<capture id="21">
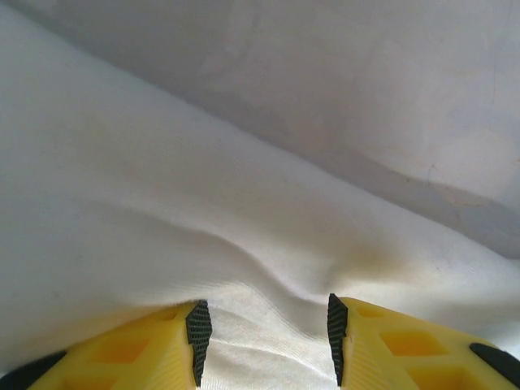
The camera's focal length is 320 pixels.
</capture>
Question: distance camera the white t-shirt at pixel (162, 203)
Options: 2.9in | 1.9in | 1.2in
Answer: 2.9in

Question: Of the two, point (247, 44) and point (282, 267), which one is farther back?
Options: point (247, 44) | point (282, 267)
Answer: point (282, 267)

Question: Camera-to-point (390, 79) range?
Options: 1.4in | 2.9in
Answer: 2.9in

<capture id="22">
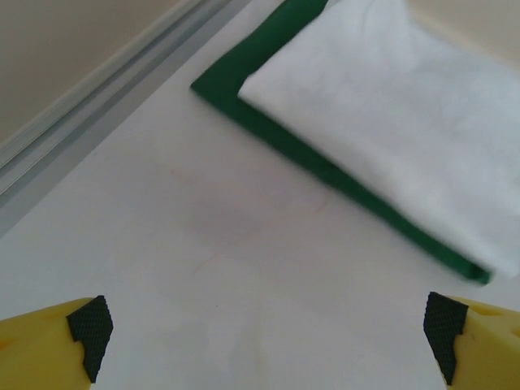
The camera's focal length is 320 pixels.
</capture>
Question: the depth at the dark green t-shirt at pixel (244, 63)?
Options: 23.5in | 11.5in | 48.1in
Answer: 11.5in

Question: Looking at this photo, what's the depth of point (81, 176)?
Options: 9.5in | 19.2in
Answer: 9.5in

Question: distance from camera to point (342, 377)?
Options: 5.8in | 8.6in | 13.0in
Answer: 8.6in

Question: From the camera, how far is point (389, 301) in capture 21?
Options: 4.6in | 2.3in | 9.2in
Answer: 4.6in

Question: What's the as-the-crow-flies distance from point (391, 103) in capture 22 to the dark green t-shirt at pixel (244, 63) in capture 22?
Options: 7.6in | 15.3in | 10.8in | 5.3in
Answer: 5.3in

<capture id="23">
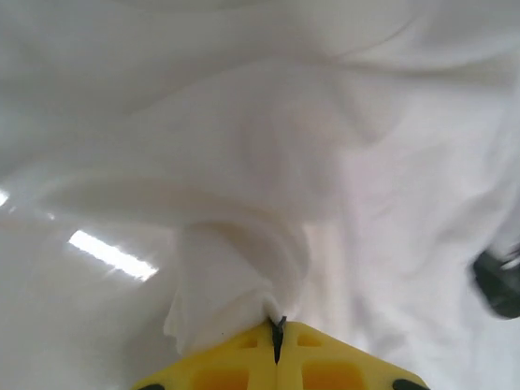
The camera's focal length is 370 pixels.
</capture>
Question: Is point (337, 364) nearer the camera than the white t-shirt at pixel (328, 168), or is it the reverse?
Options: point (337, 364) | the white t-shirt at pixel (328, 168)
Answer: point (337, 364)

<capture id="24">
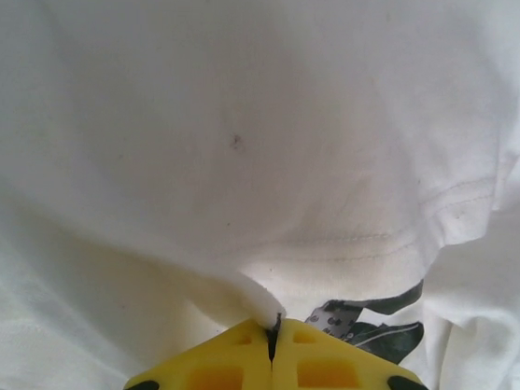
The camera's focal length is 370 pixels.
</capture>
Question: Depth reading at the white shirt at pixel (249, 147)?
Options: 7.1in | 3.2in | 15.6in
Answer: 3.2in

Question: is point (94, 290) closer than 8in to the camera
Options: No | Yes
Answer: Yes

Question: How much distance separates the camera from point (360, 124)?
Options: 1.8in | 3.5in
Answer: 3.5in

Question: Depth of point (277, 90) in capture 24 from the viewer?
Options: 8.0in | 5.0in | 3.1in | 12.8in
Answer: 3.1in

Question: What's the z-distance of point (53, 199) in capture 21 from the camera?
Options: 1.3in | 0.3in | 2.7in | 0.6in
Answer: 2.7in

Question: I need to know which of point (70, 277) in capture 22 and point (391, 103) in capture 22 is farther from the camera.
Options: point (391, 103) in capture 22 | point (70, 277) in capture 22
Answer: point (391, 103) in capture 22

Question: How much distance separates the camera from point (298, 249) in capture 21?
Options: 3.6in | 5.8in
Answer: 3.6in

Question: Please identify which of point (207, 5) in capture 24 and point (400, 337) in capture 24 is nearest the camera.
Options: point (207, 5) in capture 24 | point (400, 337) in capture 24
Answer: point (207, 5) in capture 24

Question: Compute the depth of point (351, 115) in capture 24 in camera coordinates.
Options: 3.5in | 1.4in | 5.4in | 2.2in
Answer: 3.5in

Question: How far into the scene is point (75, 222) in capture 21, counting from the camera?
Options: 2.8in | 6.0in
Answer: 2.8in

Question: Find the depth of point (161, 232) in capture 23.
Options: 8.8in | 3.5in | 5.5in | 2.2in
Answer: 5.5in

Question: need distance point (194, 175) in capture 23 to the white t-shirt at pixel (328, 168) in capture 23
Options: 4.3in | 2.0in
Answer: 2.0in

